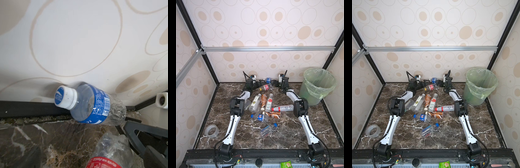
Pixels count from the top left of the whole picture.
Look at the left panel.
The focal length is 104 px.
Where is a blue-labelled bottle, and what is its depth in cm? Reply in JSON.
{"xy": [92, 104], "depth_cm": 16.0}
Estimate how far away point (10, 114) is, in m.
0.134
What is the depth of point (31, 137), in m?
0.124
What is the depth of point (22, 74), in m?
0.120
